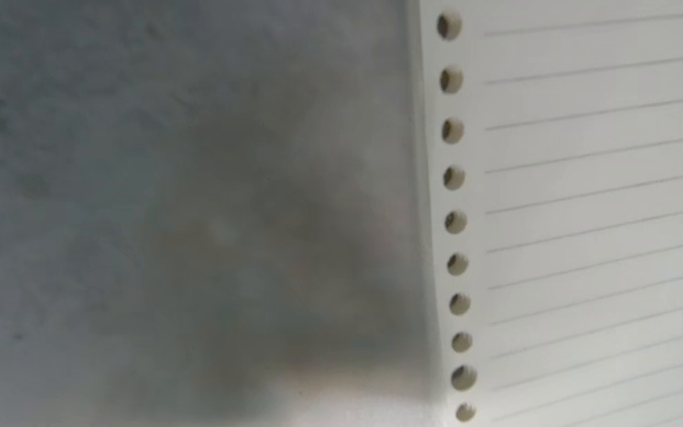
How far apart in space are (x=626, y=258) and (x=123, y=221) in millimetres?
124

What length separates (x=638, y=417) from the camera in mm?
134

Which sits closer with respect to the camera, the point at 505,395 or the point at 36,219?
the point at 36,219

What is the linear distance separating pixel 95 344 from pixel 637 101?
137 millimetres

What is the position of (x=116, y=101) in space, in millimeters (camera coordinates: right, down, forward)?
(-43, -20, 95)

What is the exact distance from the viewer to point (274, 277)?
0.357ft

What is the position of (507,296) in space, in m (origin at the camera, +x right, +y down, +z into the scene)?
(0.044, 0.021, 0.117)

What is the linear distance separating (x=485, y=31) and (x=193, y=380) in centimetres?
10.1

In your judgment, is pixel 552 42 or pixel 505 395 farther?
pixel 505 395

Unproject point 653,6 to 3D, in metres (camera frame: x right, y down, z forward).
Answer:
(0.073, -0.045, 0.101)

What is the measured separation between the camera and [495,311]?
118 millimetres

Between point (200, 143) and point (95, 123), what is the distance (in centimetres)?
1.9

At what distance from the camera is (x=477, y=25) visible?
9.8 centimetres

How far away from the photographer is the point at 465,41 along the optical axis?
3.89 inches

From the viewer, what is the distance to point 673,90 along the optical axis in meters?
0.11

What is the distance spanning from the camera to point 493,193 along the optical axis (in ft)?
0.36

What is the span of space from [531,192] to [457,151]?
22mm

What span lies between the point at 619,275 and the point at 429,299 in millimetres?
54

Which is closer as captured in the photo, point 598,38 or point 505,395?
point 598,38

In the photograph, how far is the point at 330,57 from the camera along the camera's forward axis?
97mm

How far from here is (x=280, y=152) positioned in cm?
10.1
